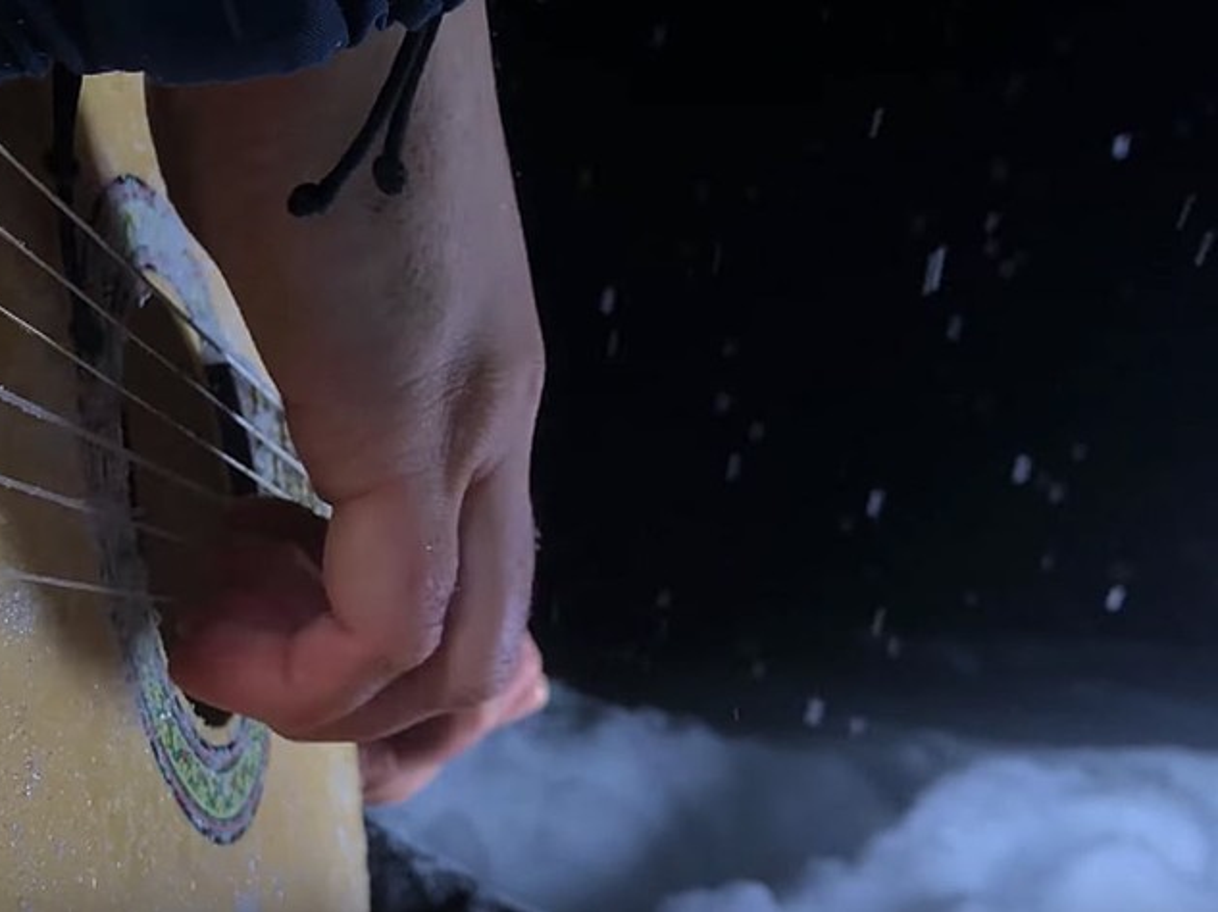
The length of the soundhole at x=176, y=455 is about 8.7 cm.
